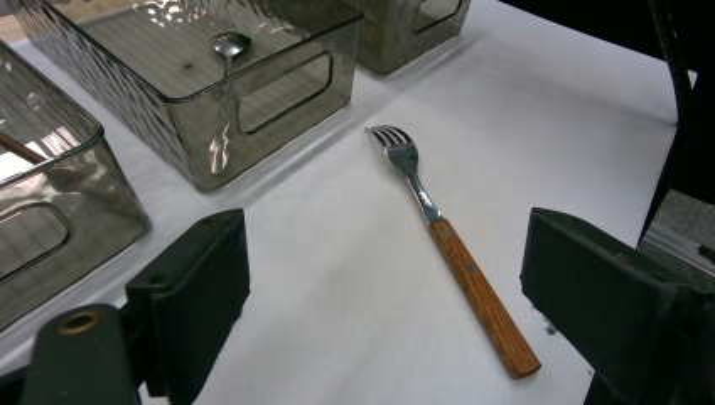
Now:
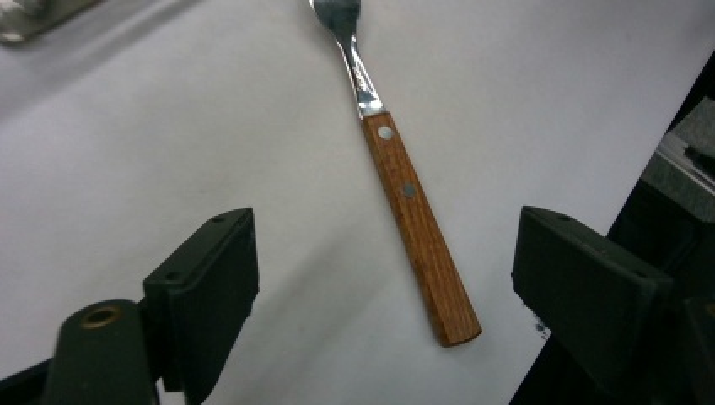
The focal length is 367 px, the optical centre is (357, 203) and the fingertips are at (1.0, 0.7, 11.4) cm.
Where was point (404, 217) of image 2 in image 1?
[469, 286]
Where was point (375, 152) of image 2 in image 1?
[442, 245]
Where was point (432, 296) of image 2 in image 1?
[500, 340]
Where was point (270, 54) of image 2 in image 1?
[362, 187]
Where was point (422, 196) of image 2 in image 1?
[480, 272]
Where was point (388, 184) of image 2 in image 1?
[455, 266]
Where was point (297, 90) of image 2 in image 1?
[383, 208]
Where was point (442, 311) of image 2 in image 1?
[509, 350]
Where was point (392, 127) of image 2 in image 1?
[450, 228]
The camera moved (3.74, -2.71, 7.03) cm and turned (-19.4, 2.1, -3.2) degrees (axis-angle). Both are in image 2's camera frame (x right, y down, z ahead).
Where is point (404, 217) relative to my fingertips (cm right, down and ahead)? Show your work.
In image 1: (469, 286)
Lens distortion: small
With the camera's turn undone = (469, 286) rotated by (19.4, -2.1, 3.2) degrees = (451, 166)
Disparity in y = 166 - 217 = -51 px
Pixels from centre = 166 - 203 = -37 px
Depth = (focal length * move down - pixels from centre * move ahead) / disparity = (367 * (-2.71) - (-37) * 7.03) / (-51) = (-994.57 - (-260.11)) / (-51) = -734.46 / (-51) = 14.4 cm
Right of the camera = (x - centre x) * depth / focal length = (404 - 357) * 14.4 / 367 = 1.8 cm
Down from the camera = (y - centre y) * depth / focal length = (217 - 203) * 14.4 / 367 = 0.5 cm
Offset = (right, down, depth) - fingertips = (1.8, 0.5, 14.4) - (1.0, 0.7, 11.4) = (0.8, -0.2, 3.0) cm
Between the fingers? no
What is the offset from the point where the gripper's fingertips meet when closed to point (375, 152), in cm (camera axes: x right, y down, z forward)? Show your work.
In image 1: (442, 245)
Lens distortion: small
With the camera's turn undone = (442, 245) rotated by (19.4, -2.1, 3.2) degrees = (430, 124)
Disparity in x = 430 - 375 = 55 px
Pixels from centre = 430 - 357 = 73 px
Depth = (focal length * move right - pixels from centre * move ahead) / disparity = (367 * 3.74 - 73 * 7.03) / 55 = (1372.58 - 513.19) / 55 = 859.39 / 55 = 15.6 cm
Right of the camera = (x - centre x) * depth / focal length = (375 - 357) * 15.6 / 367 = 0.8 cm
Down from the camera = (y - centre y) * depth / focal length = (152 - 203) * 15.6 / 367 = -2.2 cm
Offset = (right, down, depth) - fingertips = (0.8, -2.2, 15.6) - (1.0, 0.7, 11.4) = (-0.2, -2.9, 4.2) cm
Between the fingers? no
